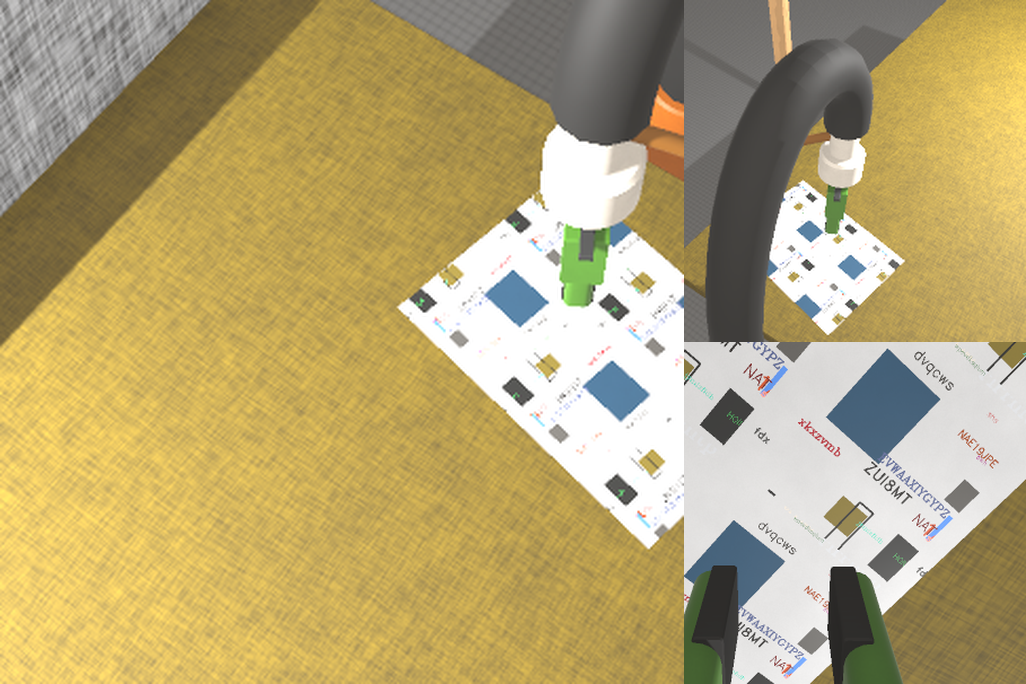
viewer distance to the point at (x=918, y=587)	28.0 cm
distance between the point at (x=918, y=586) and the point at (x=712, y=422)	14.7 cm
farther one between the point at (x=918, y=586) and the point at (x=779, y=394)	the point at (x=918, y=586)
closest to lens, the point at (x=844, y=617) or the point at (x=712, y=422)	the point at (x=844, y=617)
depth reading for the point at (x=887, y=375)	23.8 cm
